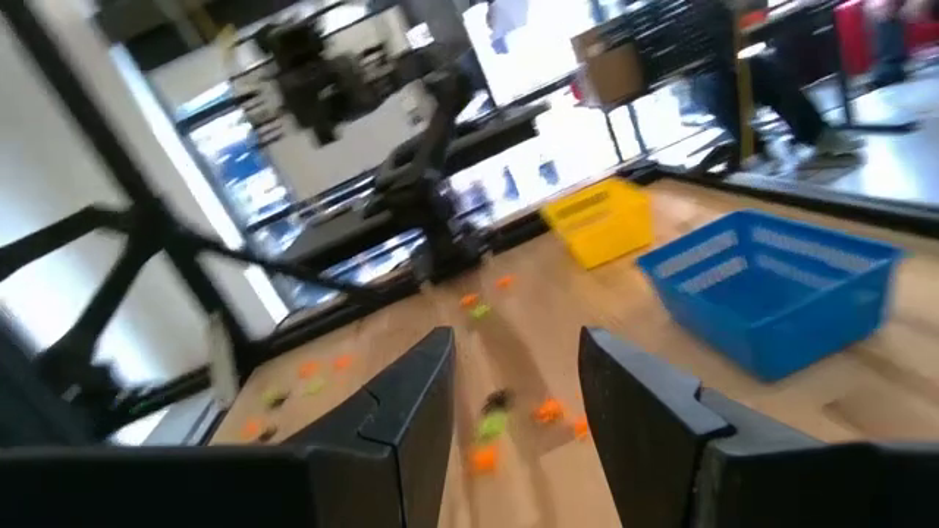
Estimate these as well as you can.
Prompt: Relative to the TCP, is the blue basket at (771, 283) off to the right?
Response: Yes.

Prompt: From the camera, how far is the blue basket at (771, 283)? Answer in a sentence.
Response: Along the camera's viewing axis, the blue basket at (771, 283) is 40.1 cm out.

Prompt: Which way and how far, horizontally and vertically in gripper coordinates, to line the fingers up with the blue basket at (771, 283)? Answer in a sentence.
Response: To line the gripper up with the blue basket at (771, 283) in its own frame, it should move 23.5 cm to the right and 9.9 cm down.

